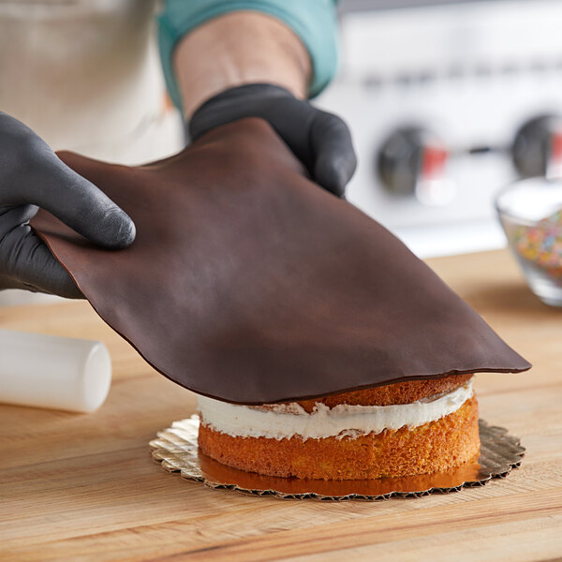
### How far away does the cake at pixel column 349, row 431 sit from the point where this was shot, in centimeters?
75.2

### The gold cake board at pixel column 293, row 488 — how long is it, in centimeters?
19.9

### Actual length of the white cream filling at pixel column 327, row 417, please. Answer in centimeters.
14.4

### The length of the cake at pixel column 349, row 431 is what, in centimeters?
14.9

